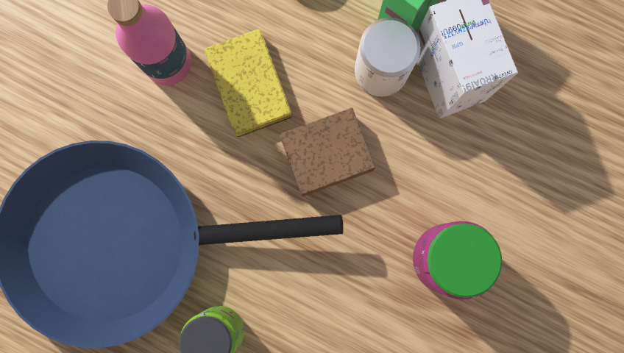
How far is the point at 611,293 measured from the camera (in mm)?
969

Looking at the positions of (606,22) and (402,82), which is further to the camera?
(606,22)

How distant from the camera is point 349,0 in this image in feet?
3.289

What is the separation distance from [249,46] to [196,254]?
0.841 ft

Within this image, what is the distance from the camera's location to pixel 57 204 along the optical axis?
978mm

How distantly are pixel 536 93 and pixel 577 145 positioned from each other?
8.0 cm

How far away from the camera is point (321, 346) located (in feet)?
3.167

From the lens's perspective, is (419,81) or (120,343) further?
(419,81)

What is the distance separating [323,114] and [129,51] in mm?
256

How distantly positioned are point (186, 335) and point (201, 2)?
416 millimetres

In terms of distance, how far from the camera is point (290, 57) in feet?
3.269

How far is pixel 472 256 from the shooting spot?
0.855 meters

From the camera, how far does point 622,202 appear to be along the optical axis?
0.979 meters

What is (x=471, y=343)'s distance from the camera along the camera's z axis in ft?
3.165

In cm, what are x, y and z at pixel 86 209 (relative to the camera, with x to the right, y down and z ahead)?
(-27.3, 4.1, 97.7)

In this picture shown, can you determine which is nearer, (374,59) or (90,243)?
(374,59)

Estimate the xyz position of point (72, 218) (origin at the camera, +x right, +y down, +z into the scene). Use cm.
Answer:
(-29.0, 5.0, 97.6)
